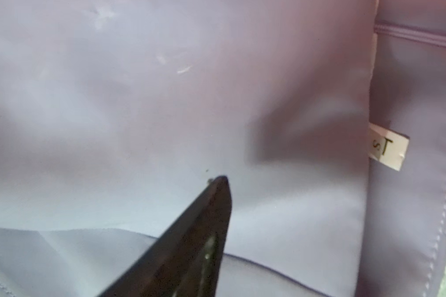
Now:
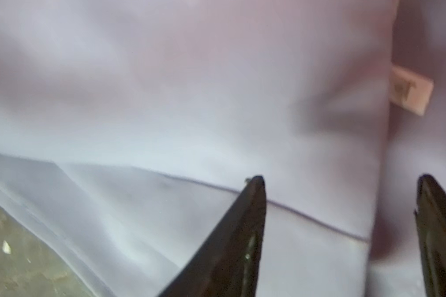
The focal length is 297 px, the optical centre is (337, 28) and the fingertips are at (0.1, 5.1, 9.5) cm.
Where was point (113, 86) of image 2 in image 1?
[102, 153]
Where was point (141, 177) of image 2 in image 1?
[124, 239]
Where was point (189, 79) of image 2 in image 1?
[174, 148]
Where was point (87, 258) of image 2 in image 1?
out of view
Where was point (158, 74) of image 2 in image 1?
[146, 140]
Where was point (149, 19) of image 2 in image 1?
[136, 90]
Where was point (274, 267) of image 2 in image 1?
out of view
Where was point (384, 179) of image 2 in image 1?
[366, 235]
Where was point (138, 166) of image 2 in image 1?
[122, 229]
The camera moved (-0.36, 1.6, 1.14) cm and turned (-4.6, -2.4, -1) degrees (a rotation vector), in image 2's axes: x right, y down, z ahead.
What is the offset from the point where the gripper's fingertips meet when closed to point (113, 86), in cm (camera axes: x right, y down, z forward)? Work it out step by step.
Same point in image 1: (102, 153)
Lens distortion: small, but non-square pixels can throw off triangulation
Depth ≈ 11.2 cm
Right of the camera = (x − centre x) × depth / focal length = (113 − 337) × 11.2 / 297 = -8.4 cm
Down from the camera = (y − centre y) × depth / focal length = (86 − 28) × 11.2 / 297 = 2.2 cm
From the fingertips = (right, down, depth) − fingertips = (-8.4, 2.2, 11.2) − (0.1, 5.1, 9.5) = (-8.5, -2.9, 1.7) cm
Between the fingers? no
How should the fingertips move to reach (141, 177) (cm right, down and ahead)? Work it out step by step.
Same point in image 1: (124, 239)
Lens distortion: small, but non-square pixels can throw off triangulation
Depth ≈ 13.6 cm
Right of the camera ≈ -9.0 cm
Down from the camera ≈ 6.4 cm
From the fingertips = (right, down, depth) − fingertips = (-9.0, 6.4, 13.6) − (0.1, 5.1, 9.5) = (-9.1, 1.3, 4.1) cm
Between the fingers? no
